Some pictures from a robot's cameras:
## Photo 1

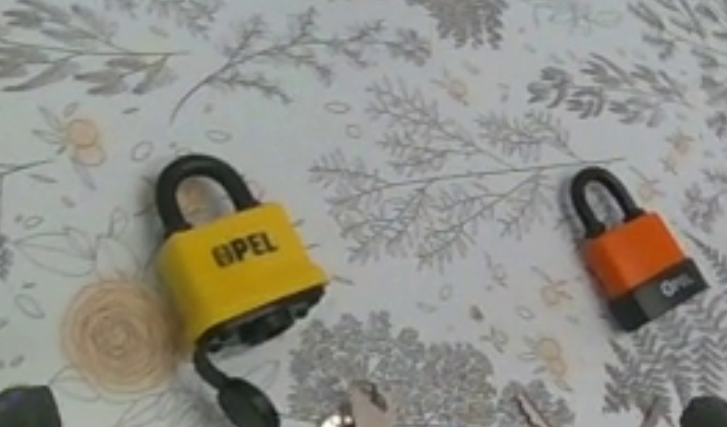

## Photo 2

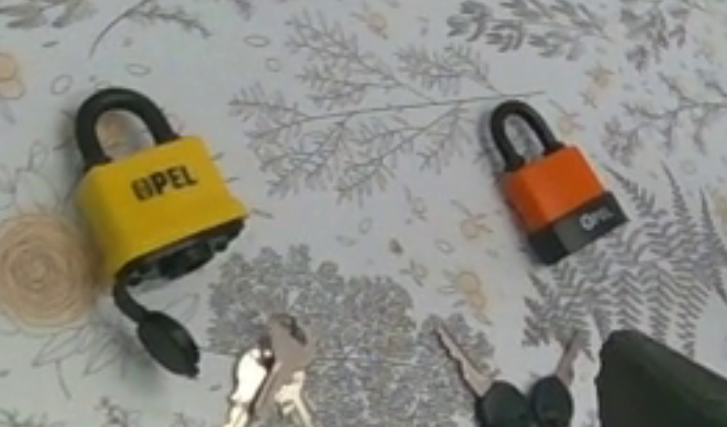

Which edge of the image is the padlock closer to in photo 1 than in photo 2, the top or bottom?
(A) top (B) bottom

B

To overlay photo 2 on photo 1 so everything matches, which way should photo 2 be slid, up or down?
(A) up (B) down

B

